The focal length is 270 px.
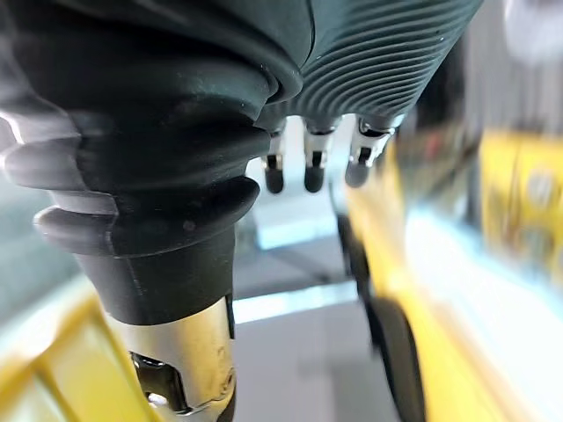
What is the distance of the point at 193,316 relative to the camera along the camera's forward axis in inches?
3.06

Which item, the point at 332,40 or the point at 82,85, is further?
the point at 332,40

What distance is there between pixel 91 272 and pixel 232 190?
4.4 centimetres

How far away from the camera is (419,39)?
0.072 metres

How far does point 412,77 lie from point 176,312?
0.358 ft

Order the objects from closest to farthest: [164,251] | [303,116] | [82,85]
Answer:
1. [82,85]
2. [164,251]
3. [303,116]

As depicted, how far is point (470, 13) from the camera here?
71 millimetres

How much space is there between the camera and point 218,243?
0.076 meters

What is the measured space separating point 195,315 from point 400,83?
104 millimetres

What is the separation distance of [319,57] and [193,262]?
0.217 feet

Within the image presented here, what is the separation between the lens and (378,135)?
0.524ft

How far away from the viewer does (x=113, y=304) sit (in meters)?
0.074

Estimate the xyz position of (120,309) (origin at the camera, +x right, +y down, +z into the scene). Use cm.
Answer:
(-4.3, 2.5, 7.4)

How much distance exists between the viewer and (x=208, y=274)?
77 mm

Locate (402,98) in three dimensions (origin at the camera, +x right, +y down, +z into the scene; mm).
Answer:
(52, -50, 107)

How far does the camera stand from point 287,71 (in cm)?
6.3

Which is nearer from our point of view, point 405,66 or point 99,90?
point 99,90

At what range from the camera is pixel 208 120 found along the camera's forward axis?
0.192 ft

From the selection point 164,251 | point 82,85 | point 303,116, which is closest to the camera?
point 82,85

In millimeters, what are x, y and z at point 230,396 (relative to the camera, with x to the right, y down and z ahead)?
(-17, 67, 102)

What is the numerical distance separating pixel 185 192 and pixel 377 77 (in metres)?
0.073

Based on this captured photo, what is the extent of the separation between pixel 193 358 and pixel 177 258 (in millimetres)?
35
